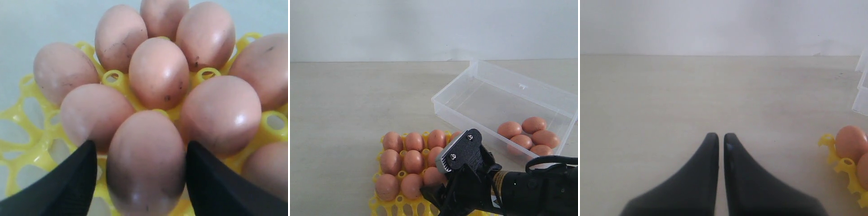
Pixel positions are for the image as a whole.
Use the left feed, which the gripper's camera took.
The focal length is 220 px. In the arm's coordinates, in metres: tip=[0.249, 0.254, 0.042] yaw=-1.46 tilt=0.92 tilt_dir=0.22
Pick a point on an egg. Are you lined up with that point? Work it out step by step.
Egg: pixel (146, 173)
Spot straight below the gripper: (142, 157)
Error right in the image ≈ 0.005 m
Error up in the image ≈ -0.014 m
Image right, in the arm's axes = (cos(yaw), sin(yaw)) = (cos(-1.46), sin(-1.46)) = (0.111, -0.994)
Image up, in the arm's axes = (-sin(yaw), cos(yaw)) = (0.994, 0.111)
Move = error right * image right + error up * image up = 0.005 * (0.111, -0.994) + (-0.014) * (0.994, 0.111) = (-0.013, -0.007) m
Goal = tip + move = (0.249, 0.254) + (-0.013, -0.007) = (0.236, 0.247) m
Distance to move = sqrt((-0.013)^2 + (-0.007)^2) = 0.015 m
Lined up (within 0.02 m)? 0.015 < 0.02, so yes
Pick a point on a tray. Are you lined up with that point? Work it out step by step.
Tray: pixel (27, 112)
Spot straight below the gripper: (142, 157)
Error right in the image ≈ -0.113 m
Error up in the image ≈ 0.060 m
Image right, in the arm's axes = (cos(yaw), sin(yaw)) = (cos(-1.46), sin(-1.46)) = (0.111, -0.994)
Image up, in the arm's axes = (-sin(yaw), cos(yaw)) = (0.994, 0.111)
Move = error right * image right + error up * image up = -0.113 * (0.111, -0.994) + 0.060 * (0.994, 0.111) = (0.047, 0.119) m
Goal = tip + move = (0.249, 0.254) + (0.047, 0.119) = (0.296, 0.373) m
Distance to move = sqrt(0.047^2 + 0.119^2) = 0.128 m
Lined up (within 0.02 m)? 0.128 >= 0.02, so no
